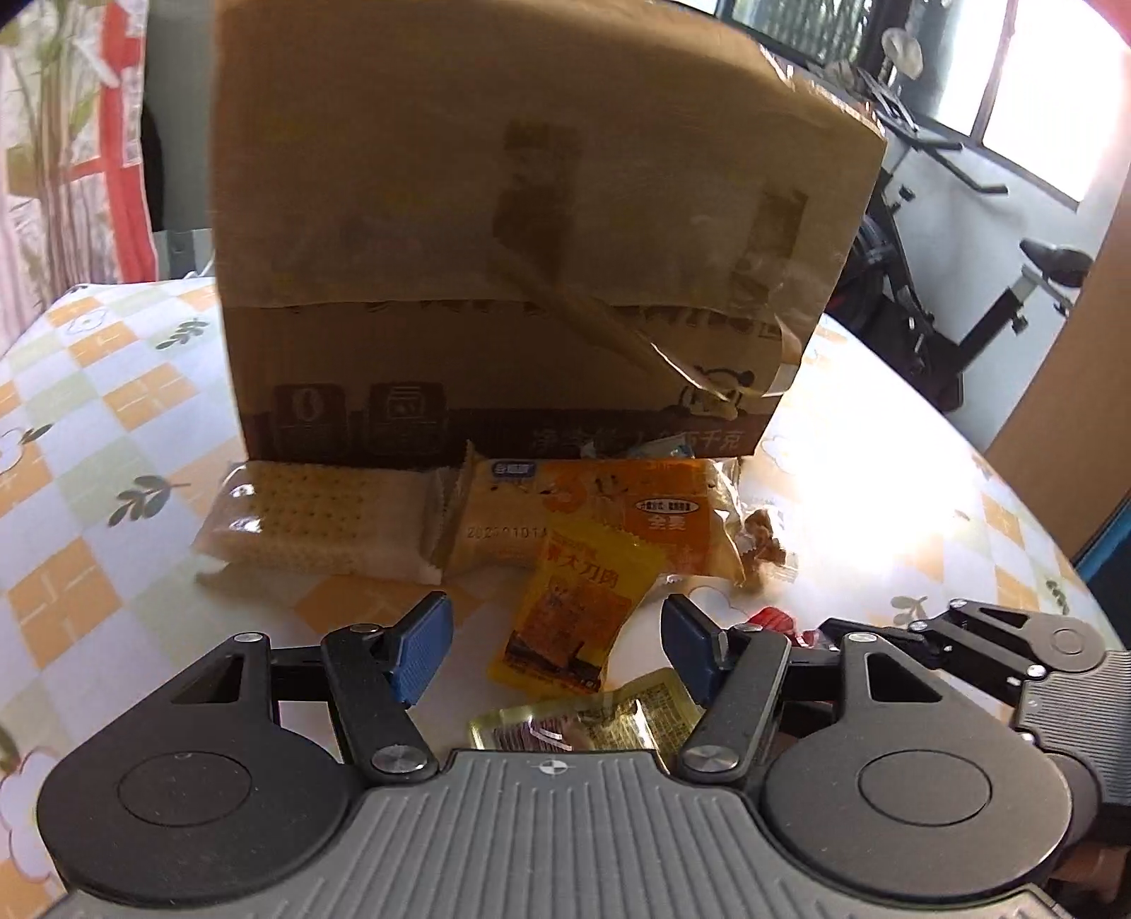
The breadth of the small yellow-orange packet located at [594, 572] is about 3.7 cm.
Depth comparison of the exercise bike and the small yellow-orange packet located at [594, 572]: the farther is the exercise bike.
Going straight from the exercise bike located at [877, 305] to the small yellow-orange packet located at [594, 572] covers 161.2 cm.
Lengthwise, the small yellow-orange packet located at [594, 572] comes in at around 6.6 cm.
